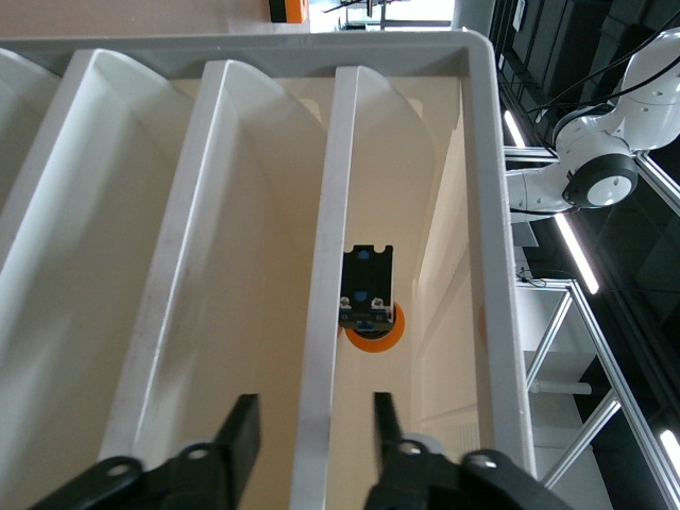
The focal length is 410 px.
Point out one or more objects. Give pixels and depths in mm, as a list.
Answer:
- top drawer (320,352): 151 mm
- button (379,342): 255 mm

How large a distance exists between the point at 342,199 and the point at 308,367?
2.86 inches

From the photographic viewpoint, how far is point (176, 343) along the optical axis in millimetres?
167

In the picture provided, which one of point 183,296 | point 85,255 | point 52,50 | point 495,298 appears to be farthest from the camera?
point 52,50

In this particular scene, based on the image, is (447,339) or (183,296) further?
(447,339)

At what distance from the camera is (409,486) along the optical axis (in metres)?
0.09

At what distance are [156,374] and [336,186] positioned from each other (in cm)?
10.5

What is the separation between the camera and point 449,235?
252mm

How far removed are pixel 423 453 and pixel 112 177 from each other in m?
0.20

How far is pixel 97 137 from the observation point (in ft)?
0.67

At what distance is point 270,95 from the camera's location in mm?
217

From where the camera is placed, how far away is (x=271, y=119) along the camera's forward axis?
8.92 inches

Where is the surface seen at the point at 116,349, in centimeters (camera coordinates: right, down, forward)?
(-11.5, 4.5, 20.7)

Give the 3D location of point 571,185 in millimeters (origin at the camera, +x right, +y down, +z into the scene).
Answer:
(362, -118, 650)

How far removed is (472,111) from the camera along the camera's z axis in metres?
0.18

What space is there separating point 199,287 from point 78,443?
8.8 centimetres

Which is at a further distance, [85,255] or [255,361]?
[255,361]

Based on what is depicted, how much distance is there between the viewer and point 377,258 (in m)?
0.21
